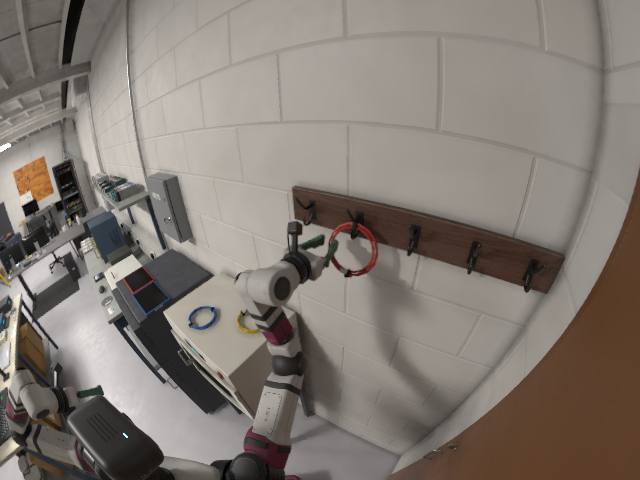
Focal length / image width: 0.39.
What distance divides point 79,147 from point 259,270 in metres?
9.04

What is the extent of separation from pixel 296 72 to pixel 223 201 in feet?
1.95

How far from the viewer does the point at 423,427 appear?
0.92 meters

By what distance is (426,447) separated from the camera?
80.7cm

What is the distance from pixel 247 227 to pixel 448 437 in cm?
109.6

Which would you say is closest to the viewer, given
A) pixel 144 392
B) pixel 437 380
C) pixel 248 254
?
pixel 437 380

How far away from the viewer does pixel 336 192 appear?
2.061ft

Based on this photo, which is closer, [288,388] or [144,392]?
[288,388]

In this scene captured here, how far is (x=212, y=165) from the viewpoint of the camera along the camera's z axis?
88.6 centimetres

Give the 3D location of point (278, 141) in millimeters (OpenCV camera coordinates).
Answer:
(-115, -273, 655)

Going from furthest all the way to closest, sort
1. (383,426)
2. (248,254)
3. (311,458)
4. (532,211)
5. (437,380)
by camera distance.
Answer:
(311,458)
(383,426)
(248,254)
(437,380)
(532,211)

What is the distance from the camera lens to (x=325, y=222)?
67.0 cm

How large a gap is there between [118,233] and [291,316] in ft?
6.93

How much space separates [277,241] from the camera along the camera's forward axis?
857 mm

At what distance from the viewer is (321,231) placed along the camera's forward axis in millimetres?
718

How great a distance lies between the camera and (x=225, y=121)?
0.74 meters

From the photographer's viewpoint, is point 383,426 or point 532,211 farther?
point 383,426

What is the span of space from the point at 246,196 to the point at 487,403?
100.2cm

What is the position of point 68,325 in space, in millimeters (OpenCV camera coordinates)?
(-3516, 1195, 2096)

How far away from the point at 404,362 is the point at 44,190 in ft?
30.88

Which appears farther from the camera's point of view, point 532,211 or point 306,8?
point 306,8

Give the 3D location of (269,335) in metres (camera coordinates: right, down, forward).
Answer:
(-0.111, 0.211, 0.520)

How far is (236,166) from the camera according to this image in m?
0.81
